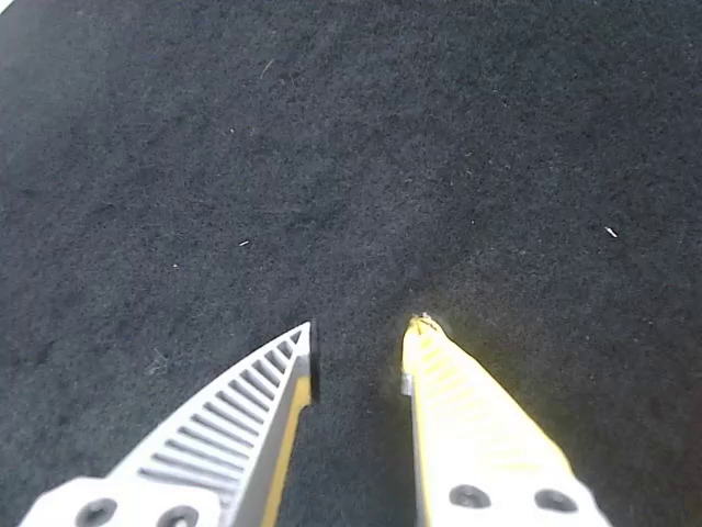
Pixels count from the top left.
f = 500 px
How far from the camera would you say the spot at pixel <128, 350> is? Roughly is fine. About 16cm
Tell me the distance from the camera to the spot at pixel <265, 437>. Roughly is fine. About 9cm
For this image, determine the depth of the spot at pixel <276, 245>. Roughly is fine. About 17cm
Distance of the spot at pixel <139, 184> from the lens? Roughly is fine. About 18cm
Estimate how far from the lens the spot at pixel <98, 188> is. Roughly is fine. About 18cm
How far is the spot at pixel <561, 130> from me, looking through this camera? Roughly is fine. About 17cm
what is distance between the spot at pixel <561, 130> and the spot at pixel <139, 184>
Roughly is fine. About 15cm
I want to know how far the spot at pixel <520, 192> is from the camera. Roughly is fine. About 17cm
